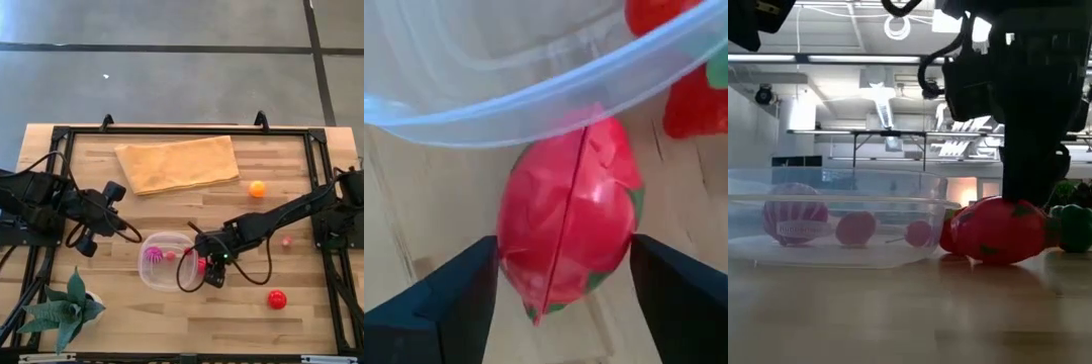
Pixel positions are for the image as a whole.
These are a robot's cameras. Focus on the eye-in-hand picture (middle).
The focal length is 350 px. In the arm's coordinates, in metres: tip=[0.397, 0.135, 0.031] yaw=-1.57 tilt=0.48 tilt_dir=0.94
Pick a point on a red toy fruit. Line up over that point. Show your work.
Red toy fruit: pixel (568, 216)
Going straight down, the gripper lands at: (565, 250)
Offset right in the image ≈ 0.005 m
Offset up in the image ≈ 0.013 m
Image right, in the arm's axes = (cos(yaw), sin(yaw)) = (cos(-1.57), sin(-1.57)) = (0.001, -1.000)
Image up, in the arm's axes = (-sin(yaw), cos(yaw)) = (1.000, 0.001)
Move = offset right × image right + offset up × image up = 0.005 × (0.001, -1.000) + 0.013 × (1.000, 0.001) = (0.013, -0.005) m
New position = tip + move = (0.397, 0.135) + (0.013, -0.005) = (0.410, 0.130) m
Length of the move = √(0.013² + (-0.005)²) = 0.014 m
Lined up before moving (within 0.02 m)? 0.014 < 0.02, so yes
